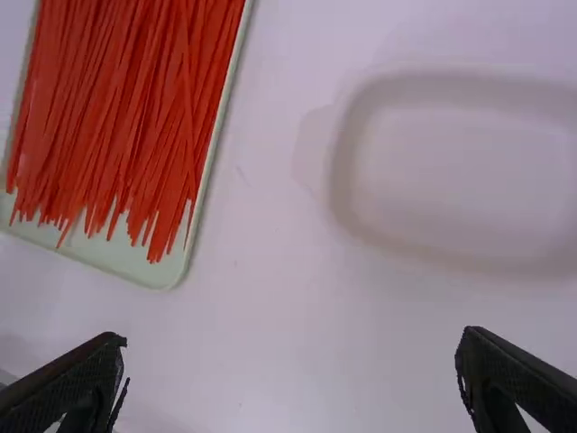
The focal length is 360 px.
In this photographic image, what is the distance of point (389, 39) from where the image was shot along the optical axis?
29.0 centimetres

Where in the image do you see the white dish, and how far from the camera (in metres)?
(452, 170), 0.271 metres

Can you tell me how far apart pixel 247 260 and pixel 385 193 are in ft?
0.439

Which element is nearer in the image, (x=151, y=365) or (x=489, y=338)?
(x=489, y=338)

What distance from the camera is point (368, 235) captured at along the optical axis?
0.289m

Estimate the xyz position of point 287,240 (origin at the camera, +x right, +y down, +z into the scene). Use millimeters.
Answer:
(-2, 17, 310)

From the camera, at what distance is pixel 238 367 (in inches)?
12.60

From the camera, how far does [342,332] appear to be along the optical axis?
0.964 feet

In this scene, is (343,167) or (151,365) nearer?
(343,167)

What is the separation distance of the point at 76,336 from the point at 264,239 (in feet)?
0.788

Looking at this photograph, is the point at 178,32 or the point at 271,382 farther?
the point at 178,32

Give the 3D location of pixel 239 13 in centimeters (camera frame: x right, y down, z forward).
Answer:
(-4.5, -18.8, 31.7)

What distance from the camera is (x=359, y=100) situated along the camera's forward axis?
0.295 metres

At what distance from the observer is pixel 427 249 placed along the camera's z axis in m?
0.274

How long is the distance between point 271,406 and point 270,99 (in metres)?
0.273

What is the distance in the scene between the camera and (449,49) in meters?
0.276

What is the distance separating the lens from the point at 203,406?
329 mm

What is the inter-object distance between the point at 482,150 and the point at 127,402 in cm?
40.0
